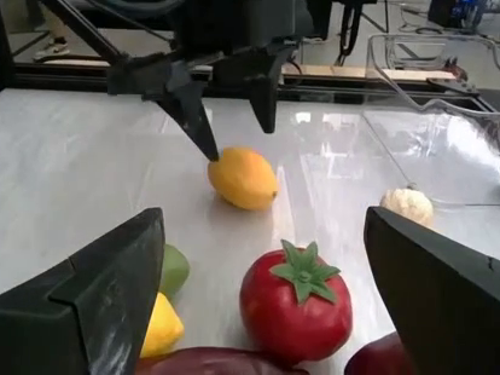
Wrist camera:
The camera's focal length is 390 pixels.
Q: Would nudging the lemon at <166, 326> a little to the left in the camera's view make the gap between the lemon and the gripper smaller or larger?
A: larger
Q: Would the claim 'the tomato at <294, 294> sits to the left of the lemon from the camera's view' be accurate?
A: no
